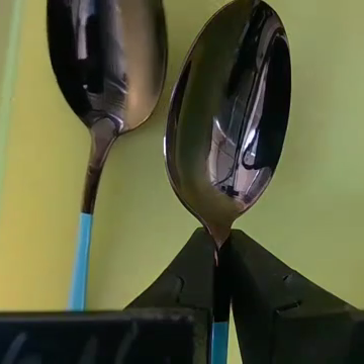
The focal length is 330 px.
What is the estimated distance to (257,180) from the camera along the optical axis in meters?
0.096

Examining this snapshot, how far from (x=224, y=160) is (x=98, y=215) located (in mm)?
55

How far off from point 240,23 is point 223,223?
55mm

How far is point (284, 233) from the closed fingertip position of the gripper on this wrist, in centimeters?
2.6

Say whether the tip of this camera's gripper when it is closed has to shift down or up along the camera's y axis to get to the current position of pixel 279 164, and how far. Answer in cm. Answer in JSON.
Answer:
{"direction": "up", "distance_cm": 2.6}

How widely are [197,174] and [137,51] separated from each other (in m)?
0.041

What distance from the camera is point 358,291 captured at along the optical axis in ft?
0.387

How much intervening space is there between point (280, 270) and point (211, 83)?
5.1 centimetres

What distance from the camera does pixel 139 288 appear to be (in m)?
0.126

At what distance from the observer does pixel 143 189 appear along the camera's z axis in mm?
119

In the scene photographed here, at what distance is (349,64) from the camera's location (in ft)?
0.353

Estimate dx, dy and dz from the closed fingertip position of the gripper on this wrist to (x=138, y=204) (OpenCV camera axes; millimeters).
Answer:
(-29, -12, 11)

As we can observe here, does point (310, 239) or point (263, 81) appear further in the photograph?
point (310, 239)

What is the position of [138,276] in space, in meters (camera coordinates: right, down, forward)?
(-0.017, 0.036, 0.124)

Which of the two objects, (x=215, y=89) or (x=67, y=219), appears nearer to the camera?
(x=215, y=89)

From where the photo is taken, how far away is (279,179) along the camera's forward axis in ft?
0.382

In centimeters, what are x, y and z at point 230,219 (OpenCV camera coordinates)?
(1.4, 1.1, 9.6)

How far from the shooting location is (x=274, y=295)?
0.206ft

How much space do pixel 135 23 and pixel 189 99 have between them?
28mm

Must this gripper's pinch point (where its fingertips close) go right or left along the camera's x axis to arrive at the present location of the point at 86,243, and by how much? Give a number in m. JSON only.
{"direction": "left", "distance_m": 0.049}

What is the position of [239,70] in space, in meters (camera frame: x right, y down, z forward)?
(0.015, -0.030, 0.088)

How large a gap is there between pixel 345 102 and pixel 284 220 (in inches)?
1.78

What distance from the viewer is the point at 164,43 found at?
0.100 m

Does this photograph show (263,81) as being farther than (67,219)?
No

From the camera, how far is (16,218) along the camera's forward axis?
0.419 feet
